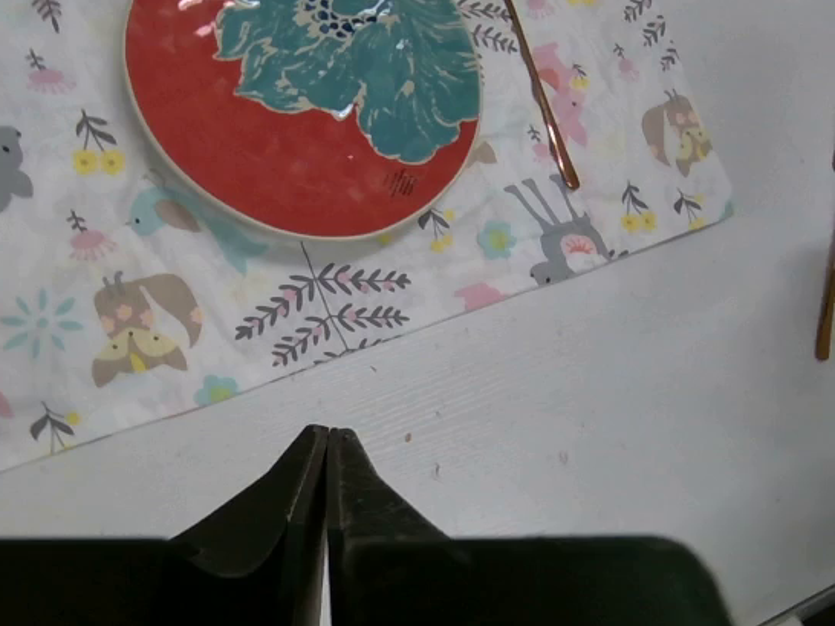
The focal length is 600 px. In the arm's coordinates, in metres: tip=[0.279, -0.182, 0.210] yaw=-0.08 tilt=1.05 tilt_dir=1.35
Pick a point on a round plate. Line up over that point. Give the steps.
Round plate: pixel (320, 115)
Where the gripper would land: (256, 451)
Gap right in the image: about 0.034 m
Gap up in the image: about 0.203 m
Image right, in the arm's axes = (cos(yaw), sin(yaw)) = (cos(-0.08), sin(-0.08)) = (0.997, -0.080)
Image up, in the arm's axes = (-sin(yaw), cos(yaw)) = (0.080, 0.997)
Move = gap right * image right + gap up * image up = 0.034 * (0.997, -0.080) + 0.203 * (0.080, 0.997) = (0.050, 0.200) m
Goal = tip + move = (0.279, -0.182) + (0.050, 0.200) = (0.329, 0.018) m
Length of the move = sqrt(0.050^2 + 0.200^2) = 0.206 m
Already lined up (within 0.02 m)? 0.206 >= 0.02, so no
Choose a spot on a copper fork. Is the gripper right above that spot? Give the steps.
Copper fork: pixel (557, 149)
Where the gripper would land: (256, 451)
Gap right in the image: about 0.202 m
Gap up in the image: about 0.207 m
Image right, in the arm's axes = (cos(yaw), sin(yaw)) = (cos(-0.08), sin(-0.08)) = (0.997, -0.080)
Image up, in the arm's axes = (-sin(yaw), cos(yaw)) = (0.080, 0.997)
Move = gap right * image right + gap up * image up = 0.202 * (0.997, -0.080) + 0.207 * (0.080, 0.997) = (0.218, 0.190) m
Goal = tip + move = (0.279, -0.182) + (0.218, 0.190) = (0.497, 0.008) m
Length of the move = sqrt(0.218^2 + 0.190^2) = 0.289 m
Lined up (within 0.02 m)? 0.289 >= 0.02, so no
